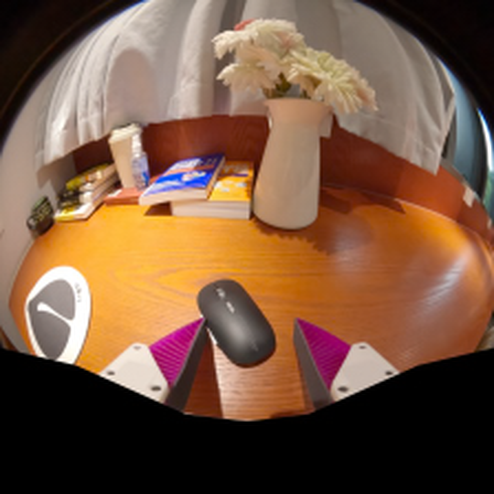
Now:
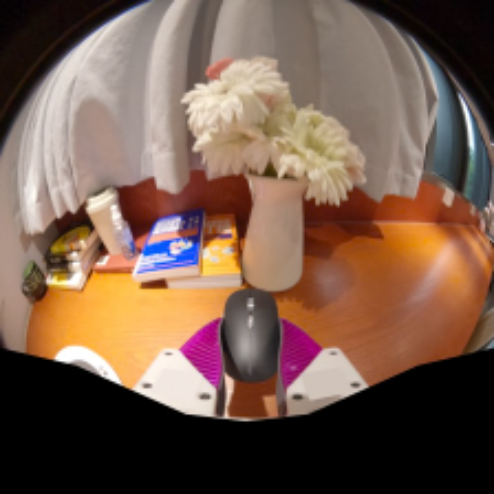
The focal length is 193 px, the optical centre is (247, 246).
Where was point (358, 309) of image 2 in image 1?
[375, 265]
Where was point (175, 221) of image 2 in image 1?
[193, 161]
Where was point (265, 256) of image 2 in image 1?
[277, 183]
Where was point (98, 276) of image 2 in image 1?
[106, 208]
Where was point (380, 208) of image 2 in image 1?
[402, 185]
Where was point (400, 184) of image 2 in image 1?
[421, 155]
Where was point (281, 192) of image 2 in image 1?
[295, 113]
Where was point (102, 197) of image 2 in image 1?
[127, 129]
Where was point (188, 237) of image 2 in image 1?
[203, 170]
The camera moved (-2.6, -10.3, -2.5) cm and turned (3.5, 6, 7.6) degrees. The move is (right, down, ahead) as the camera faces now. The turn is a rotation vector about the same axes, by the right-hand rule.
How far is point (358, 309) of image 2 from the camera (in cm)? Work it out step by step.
Same point in image 1: (375, 265)
Lens distortion: too large to triangulate
Depth by eye ≈ 32.1 cm
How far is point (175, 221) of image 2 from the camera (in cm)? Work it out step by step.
Same point in image 1: (193, 161)
Lens distortion: too large to triangulate
Depth by eye ≈ 46.4 cm
